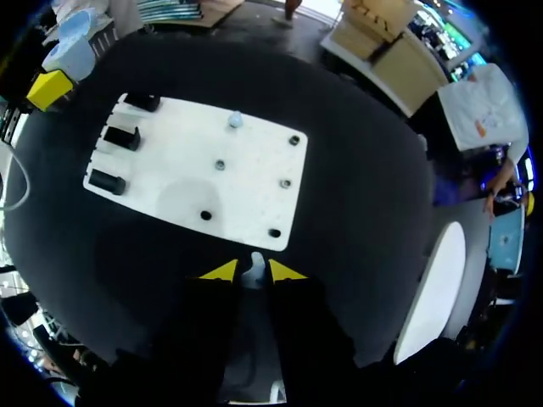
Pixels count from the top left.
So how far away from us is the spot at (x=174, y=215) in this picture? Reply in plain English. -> From where the picture was taken, the spot at (x=174, y=215) is about 0.191 m away.
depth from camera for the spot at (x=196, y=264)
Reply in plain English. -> The spot at (x=196, y=264) sits 0.193 m from the camera.
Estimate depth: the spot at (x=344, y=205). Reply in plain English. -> The depth of the spot at (x=344, y=205) is 0.241 m.
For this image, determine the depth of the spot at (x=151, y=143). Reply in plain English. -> The camera is separated from the spot at (x=151, y=143) by 0.191 m.
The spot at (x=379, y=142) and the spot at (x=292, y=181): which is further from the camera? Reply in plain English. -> Comparing how far the spot at (x=379, y=142) and the spot at (x=292, y=181) are from the camera, the farther is the spot at (x=379, y=142).
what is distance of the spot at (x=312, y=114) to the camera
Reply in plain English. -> From where the picture was taken, the spot at (x=312, y=114) is about 0.249 m away.
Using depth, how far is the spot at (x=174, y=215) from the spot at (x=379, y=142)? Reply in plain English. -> The vector from the spot at (x=174, y=215) to the spot at (x=379, y=142) has a length of 0.357 m.
